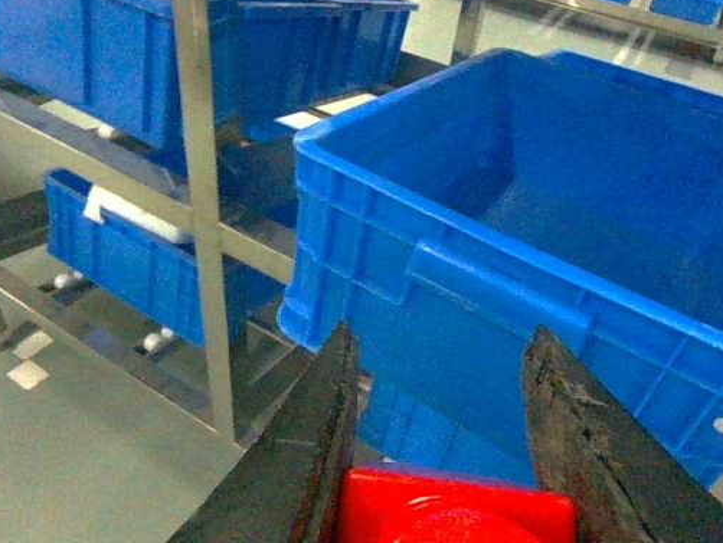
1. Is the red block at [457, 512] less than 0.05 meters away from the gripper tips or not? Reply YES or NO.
YES
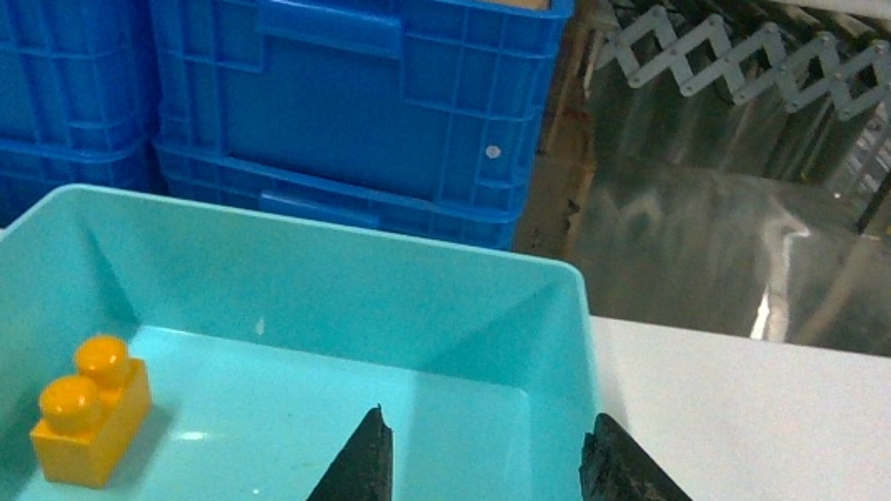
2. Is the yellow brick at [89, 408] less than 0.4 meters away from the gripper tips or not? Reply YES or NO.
YES
